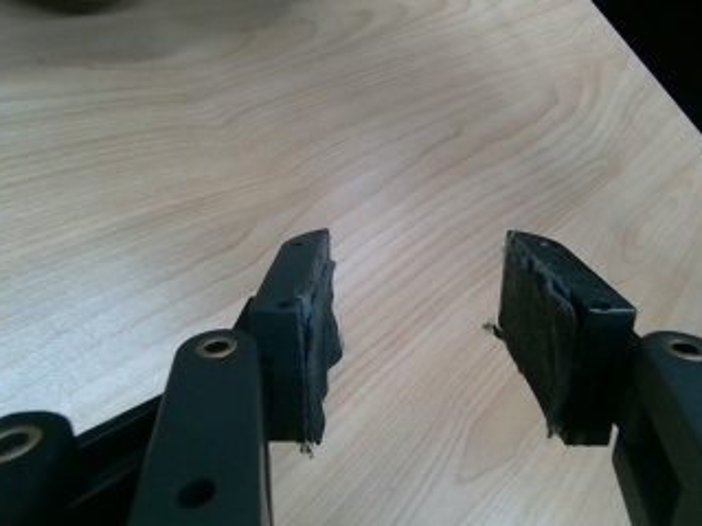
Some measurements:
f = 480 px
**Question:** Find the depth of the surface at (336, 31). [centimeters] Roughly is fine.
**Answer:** about 27 cm

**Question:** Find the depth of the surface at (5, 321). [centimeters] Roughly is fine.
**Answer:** about 14 cm

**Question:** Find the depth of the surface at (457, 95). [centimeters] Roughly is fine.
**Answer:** about 30 cm

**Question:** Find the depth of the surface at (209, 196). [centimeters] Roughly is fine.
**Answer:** about 19 cm

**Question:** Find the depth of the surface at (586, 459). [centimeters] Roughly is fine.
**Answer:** about 22 cm

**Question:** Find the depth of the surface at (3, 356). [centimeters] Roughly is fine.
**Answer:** about 14 cm

